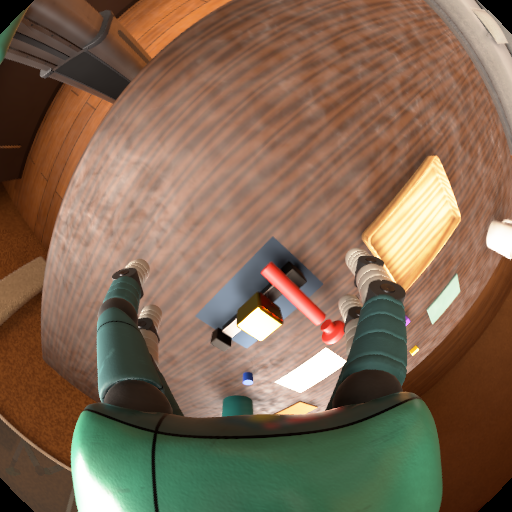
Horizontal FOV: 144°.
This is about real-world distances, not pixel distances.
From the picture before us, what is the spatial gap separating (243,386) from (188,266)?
32.4 centimetres

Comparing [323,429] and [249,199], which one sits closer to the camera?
[323,429]

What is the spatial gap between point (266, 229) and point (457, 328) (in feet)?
10.516

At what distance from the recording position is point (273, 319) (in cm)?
26.8

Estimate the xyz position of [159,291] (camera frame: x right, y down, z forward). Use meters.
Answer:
(-0.161, 0.059, 0.311)

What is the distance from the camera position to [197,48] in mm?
177

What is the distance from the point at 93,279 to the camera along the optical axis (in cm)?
29.8

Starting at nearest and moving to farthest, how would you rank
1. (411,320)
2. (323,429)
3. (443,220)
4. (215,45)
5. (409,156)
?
(323,429)
(215,45)
(409,156)
(443,220)
(411,320)

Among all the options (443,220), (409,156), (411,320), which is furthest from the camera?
(411,320)

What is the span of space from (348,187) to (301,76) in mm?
180

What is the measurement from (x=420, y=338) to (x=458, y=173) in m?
0.442

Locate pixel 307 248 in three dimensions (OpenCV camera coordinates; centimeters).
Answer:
(7.7, -1.1, 29.7)

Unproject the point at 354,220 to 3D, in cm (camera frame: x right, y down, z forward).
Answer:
(15.1, -5.4, 28.5)

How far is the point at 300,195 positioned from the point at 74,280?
17.75 inches

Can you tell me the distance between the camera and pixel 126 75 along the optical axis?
0.316 m

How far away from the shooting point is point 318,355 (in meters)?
0.385

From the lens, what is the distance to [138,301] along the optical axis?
89 mm

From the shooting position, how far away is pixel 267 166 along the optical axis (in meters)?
0.253

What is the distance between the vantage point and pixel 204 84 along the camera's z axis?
0.667 feet

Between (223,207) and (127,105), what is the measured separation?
226 mm

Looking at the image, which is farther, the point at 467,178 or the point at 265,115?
the point at 467,178

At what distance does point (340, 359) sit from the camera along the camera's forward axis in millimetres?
398

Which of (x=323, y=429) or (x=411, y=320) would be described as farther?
(x=411, y=320)
